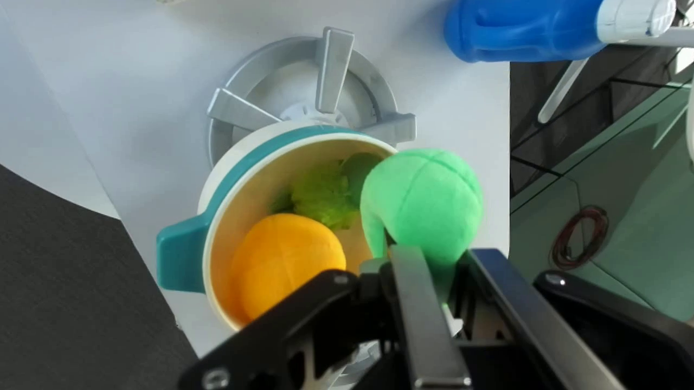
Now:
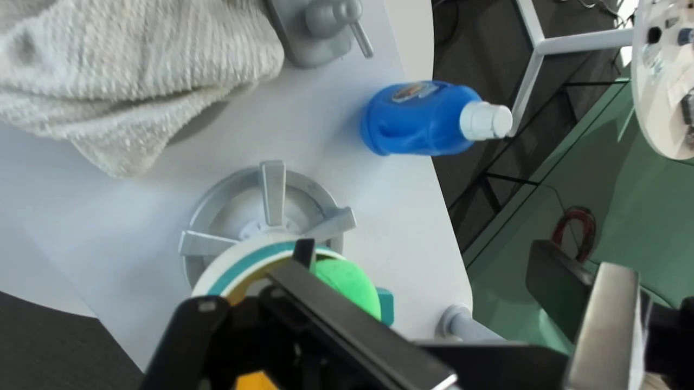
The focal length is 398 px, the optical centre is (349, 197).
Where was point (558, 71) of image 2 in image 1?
[608, 64]
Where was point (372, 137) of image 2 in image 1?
[462, 31]
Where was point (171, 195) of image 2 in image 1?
[208, 43]
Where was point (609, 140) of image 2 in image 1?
[644, 145]
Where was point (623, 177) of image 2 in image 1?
[648, 186]
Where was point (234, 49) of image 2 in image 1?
out of view
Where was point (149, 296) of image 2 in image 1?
[163, 165]
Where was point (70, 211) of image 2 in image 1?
[82, 29]
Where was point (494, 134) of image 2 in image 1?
[647, 33]
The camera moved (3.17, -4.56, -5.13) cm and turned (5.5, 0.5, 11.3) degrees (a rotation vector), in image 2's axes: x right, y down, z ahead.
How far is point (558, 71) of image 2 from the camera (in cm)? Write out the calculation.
Match in image 1: (608, 64)
Lens distortion: small
Corrected for the turn = (608, 64) rotated by (-5.5, -0.5, -11.3) degrees = (569, 60)
Disparity in x = 569 − 558 = 11 px
Pixels from centre = 569 − 349 = 220 px
Depth = (focal length × move right − pixels from centre × move ahead) / disparity = (398 × 3.17 − 220 × (-5.13)) / 11 = (1261.66 − (-1128.6)) / 11 = 2390.26 / 11 = 217.3 cm
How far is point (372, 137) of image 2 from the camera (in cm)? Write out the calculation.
Match in image 1: (462, 31)
Lens distortion: small
Corrected for the turn = (462, 31) rotated by (-5.5, -0.5, -11.3) degrees = (425, 57)
Disparity in y = 57 − 137 = -80 px
Pixels from centre = 57 − 197 = -140 px
Depth = (focal length × move down − pixels from centre × move ahead) / disparity = (398 × (-4.56) − (-140) × (-5.13)) / (-80) = (-1814.88 − 718.2) / (-80) = -2533.08 / (-80) = 31.7 cm
